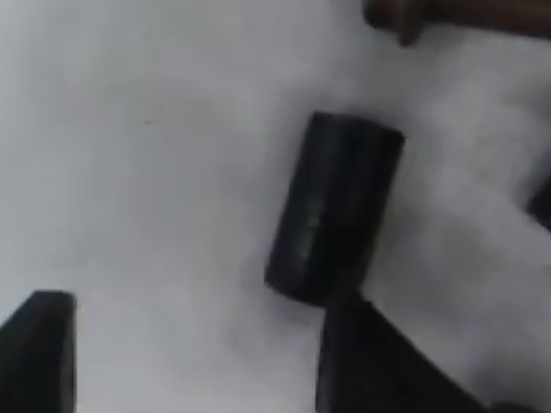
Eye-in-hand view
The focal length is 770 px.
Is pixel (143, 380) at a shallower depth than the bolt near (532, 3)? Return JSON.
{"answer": false}
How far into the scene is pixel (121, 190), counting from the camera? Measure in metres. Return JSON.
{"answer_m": 0.161}
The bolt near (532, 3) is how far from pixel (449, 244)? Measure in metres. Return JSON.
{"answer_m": 0.047}
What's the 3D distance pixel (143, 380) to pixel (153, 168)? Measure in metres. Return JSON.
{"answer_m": 0.045}
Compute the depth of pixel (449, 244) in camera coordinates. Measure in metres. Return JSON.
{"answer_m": 0.155}
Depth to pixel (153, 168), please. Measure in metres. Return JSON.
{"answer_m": 0.160}
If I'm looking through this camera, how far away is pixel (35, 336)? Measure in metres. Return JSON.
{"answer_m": 0.097}
